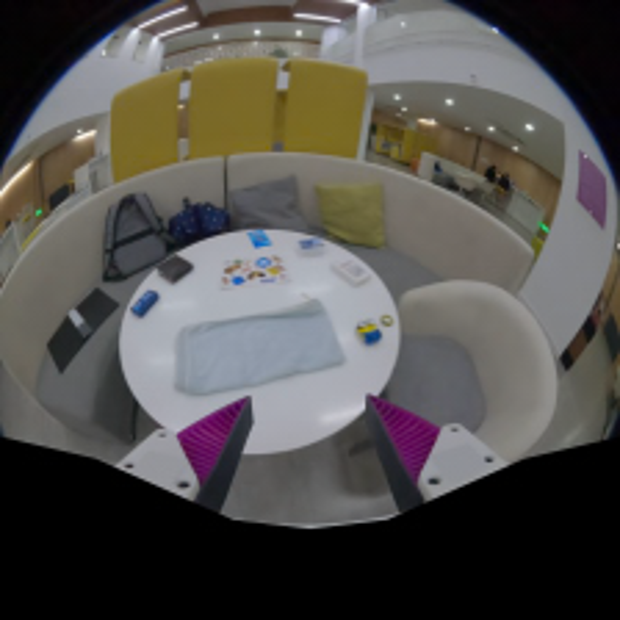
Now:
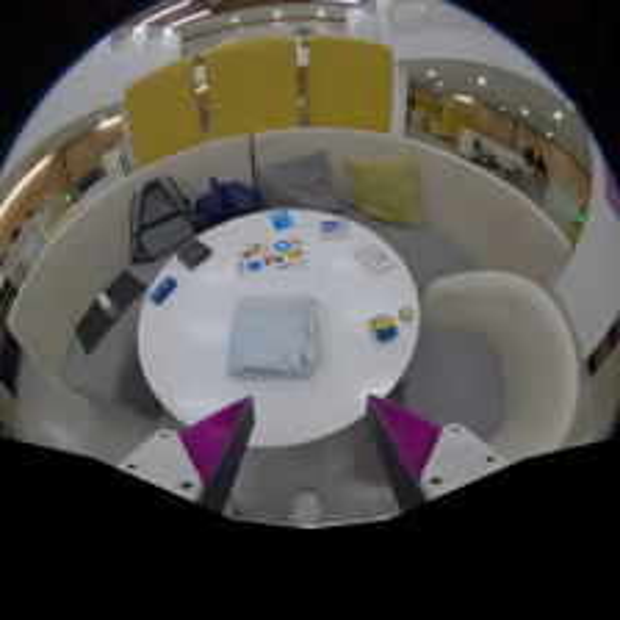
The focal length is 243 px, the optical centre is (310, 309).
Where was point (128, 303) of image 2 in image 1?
[101, 320]
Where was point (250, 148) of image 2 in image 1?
[224, 169]
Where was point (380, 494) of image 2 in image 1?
[371, 503]
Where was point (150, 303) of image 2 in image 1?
[132, 316]
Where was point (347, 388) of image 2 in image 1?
[342, 389]
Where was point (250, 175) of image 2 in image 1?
[222, 197]
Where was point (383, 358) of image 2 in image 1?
[371, 360]
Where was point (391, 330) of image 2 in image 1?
[376, 334]
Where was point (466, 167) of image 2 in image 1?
[429, 188]
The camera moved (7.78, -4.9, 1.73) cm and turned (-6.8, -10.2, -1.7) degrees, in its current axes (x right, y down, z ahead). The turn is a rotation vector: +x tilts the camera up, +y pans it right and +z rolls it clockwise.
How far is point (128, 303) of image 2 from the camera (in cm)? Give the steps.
In image 1: (101, 320)
Lens distortion: too large to triangulate
Estimated depth ≈ 95.2 cm
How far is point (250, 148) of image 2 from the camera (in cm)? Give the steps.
In image 1: (224, 169)
Lens distortion: too large to triangulate
Estimated depth ≈ 120.7 cm
